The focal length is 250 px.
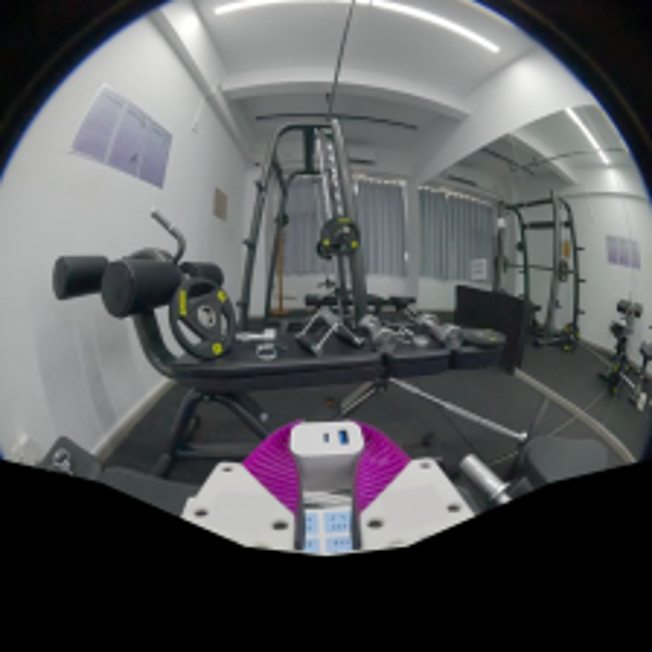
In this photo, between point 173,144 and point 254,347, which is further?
point 173,144

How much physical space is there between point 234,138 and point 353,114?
1697 millimetres

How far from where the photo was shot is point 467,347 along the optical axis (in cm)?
76.5

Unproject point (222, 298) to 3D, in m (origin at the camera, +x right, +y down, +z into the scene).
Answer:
(-0.343, -0.088, 0.794)

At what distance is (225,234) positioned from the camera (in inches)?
109.52

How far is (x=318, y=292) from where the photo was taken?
4378mm

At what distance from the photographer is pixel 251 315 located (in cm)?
403.7

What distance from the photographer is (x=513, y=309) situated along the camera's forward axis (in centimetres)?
183.0

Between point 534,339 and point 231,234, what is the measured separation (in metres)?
4.49

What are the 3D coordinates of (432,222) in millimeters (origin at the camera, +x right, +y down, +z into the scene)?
(2001, -1935, 4251)

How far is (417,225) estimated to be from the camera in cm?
419.1

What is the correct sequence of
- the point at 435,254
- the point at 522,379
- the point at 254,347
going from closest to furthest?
the point at 254,347
the point at 522,379
the point at 435,254

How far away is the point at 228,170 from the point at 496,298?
333.7 centimetres

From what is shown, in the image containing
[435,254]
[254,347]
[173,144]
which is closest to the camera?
[254,347]

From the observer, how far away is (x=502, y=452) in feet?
3.12

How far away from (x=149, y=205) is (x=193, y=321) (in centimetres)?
118.9

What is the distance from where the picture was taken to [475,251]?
440.9 cm

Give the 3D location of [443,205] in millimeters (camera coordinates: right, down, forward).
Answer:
(2286, -2331, 4181)

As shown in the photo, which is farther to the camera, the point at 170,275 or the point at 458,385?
the point at 458,385

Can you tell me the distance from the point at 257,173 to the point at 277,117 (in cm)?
102.0

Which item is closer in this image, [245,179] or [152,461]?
[152,461]

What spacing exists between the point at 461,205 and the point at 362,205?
210.3 centimetres

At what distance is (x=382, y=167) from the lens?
12.198 ft
